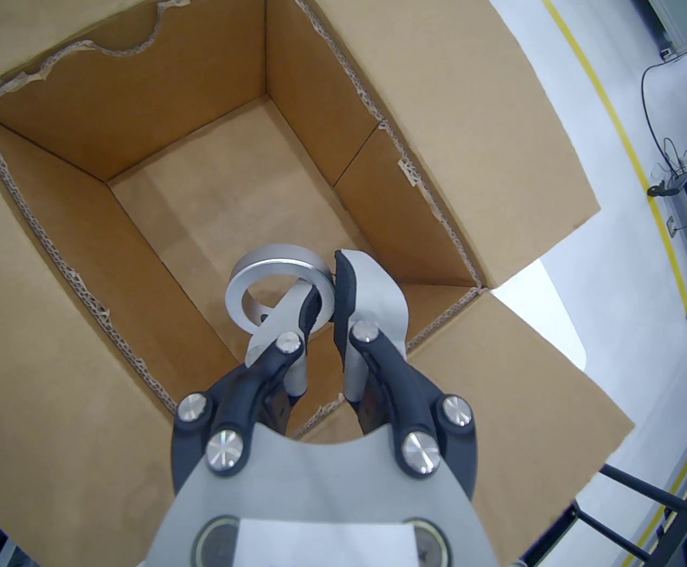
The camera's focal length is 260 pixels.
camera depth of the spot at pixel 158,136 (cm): 25.4
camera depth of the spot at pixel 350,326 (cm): 9.1
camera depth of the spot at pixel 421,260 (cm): 25.9
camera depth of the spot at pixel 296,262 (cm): 11.3
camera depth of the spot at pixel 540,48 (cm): 129.1
